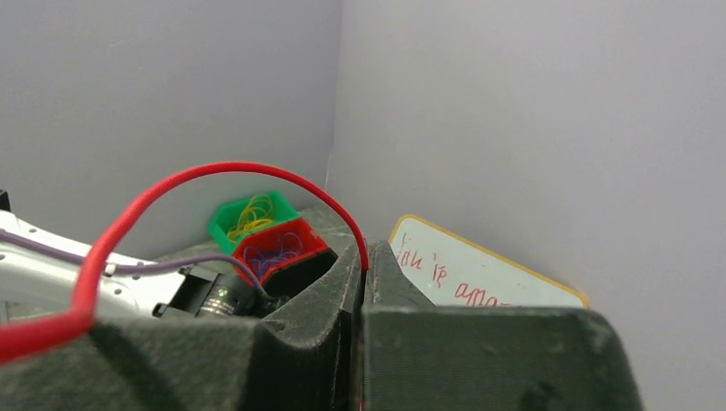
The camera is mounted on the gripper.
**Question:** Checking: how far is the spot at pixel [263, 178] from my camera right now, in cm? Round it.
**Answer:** about 105 centimetres

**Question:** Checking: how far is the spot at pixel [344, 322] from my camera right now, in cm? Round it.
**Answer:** about 8 centimetres

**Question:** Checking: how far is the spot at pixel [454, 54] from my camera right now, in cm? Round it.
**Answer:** about 74 centimetres

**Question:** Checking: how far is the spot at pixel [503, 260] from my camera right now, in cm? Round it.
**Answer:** about 71 centimetres

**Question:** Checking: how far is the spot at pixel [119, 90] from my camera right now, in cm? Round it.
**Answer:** about 75 centimetres

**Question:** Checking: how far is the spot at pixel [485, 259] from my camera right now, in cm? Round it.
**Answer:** about 72 centimetres

